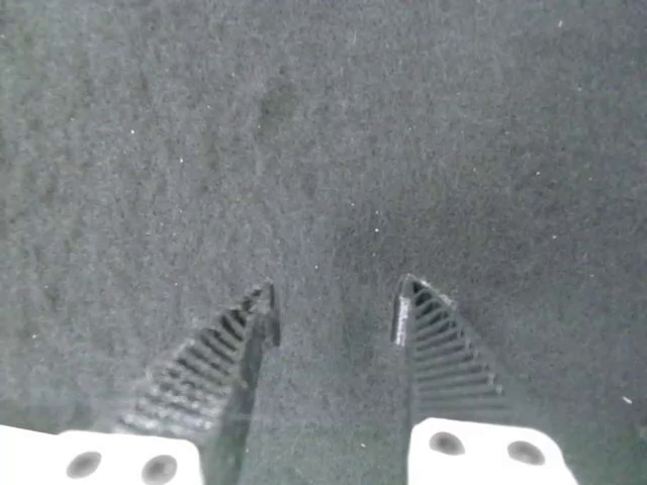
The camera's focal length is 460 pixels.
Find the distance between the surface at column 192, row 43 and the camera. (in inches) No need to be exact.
6 inches

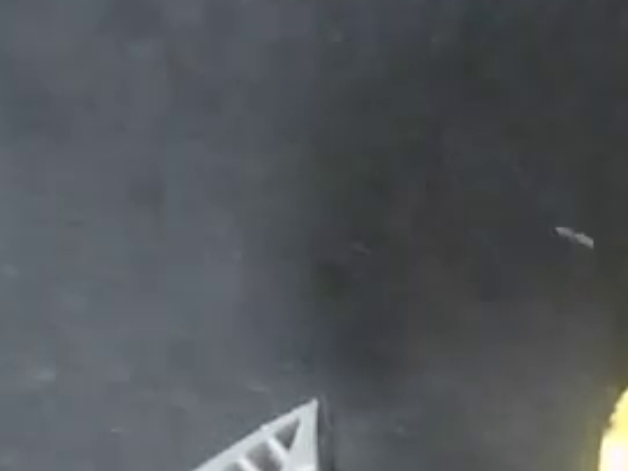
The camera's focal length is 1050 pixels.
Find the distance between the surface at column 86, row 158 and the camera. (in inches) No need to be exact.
5 inches

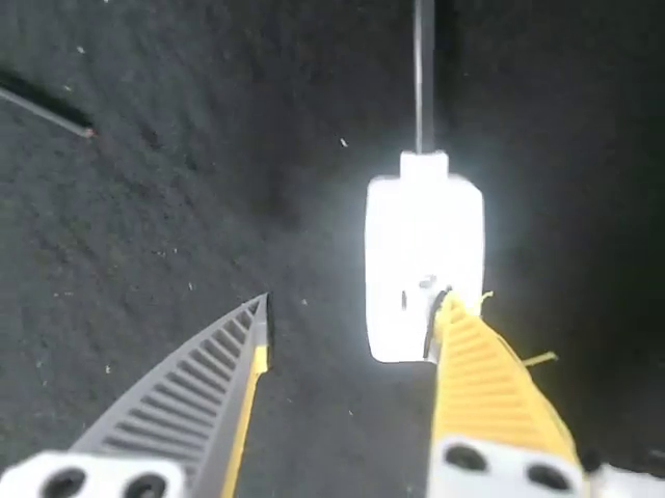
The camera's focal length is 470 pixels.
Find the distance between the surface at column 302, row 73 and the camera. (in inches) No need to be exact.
5 inches

